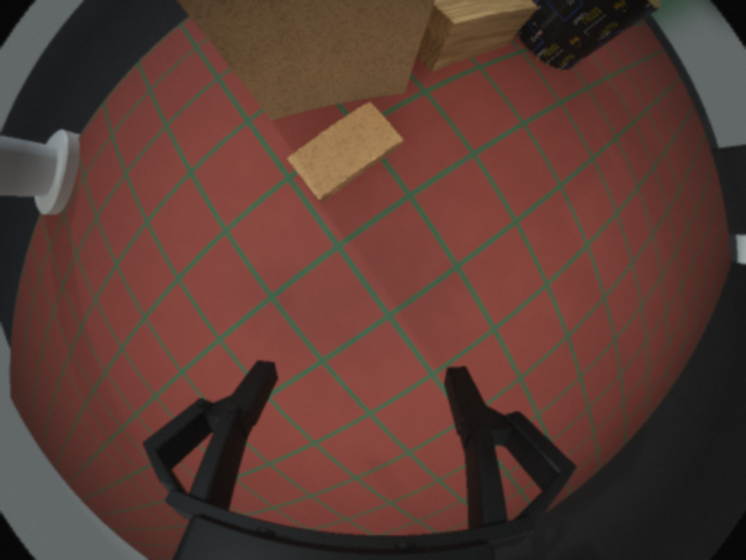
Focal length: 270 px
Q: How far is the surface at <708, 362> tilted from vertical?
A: 0 deg
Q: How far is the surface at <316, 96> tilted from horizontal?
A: 90 deg
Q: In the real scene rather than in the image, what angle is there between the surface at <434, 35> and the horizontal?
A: 90 deg
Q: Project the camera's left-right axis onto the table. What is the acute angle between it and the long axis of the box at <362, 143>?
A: 37 deg
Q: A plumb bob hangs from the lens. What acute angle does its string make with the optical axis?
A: 9 deg
